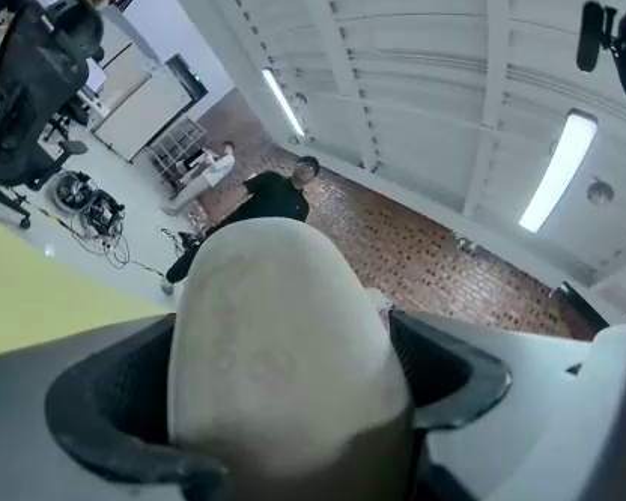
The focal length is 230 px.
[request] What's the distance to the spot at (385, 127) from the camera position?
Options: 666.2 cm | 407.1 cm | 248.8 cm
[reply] 248.8 cm
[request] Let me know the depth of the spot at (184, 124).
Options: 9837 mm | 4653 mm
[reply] 4653 mm
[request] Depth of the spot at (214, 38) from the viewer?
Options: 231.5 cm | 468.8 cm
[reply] 231.5 cm
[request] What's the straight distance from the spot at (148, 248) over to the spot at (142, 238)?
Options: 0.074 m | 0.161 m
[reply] 0.161 m
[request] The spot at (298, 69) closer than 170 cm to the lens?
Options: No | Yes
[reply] No
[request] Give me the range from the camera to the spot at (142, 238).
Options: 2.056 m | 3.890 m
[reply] 2.056 m
